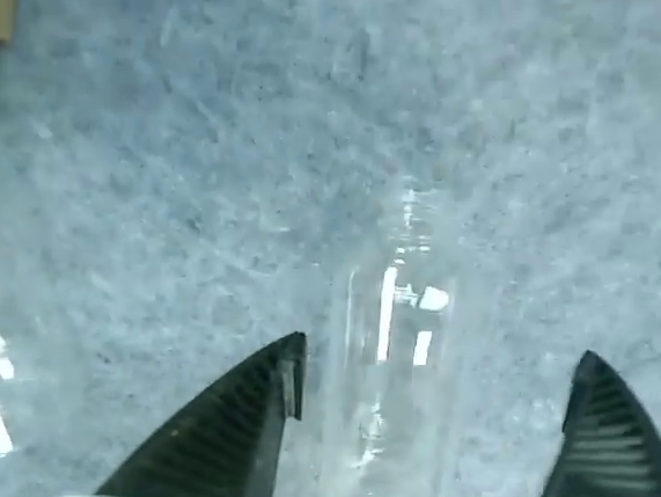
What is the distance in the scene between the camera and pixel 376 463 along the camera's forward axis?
0.189 m

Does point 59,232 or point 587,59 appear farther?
point 59,232

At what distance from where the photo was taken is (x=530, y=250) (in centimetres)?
16.0

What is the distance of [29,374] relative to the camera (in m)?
0.180

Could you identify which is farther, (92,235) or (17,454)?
(17,454)

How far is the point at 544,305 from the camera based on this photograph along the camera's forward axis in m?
0.166

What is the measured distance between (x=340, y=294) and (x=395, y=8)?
0.276 feet

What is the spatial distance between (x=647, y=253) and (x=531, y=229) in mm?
38

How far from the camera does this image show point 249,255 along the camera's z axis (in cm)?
16.3

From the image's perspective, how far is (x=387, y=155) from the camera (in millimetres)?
151

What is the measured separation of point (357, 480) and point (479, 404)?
5.3 cm

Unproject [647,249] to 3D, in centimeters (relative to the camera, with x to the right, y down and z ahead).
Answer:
(9.8, 0.0, 15.8)

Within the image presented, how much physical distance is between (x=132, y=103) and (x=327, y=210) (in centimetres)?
6.2

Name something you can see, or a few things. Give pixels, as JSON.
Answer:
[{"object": "single clear bottle", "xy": [393, 368]}]

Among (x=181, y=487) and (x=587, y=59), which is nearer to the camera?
(x=181, y=487)

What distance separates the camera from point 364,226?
158mm

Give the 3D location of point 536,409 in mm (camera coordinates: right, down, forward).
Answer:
(72, 56, 180)

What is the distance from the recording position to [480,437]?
0.185 m
